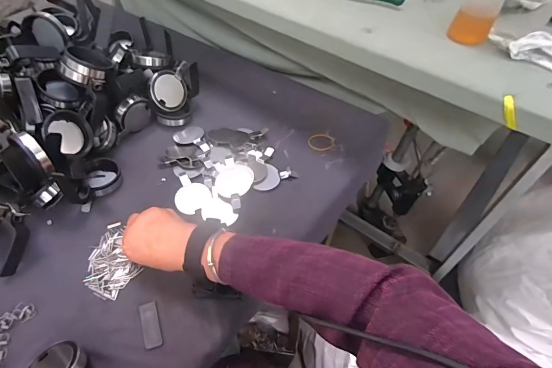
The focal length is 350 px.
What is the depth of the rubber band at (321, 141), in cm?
62.7
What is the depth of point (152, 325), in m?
0.43
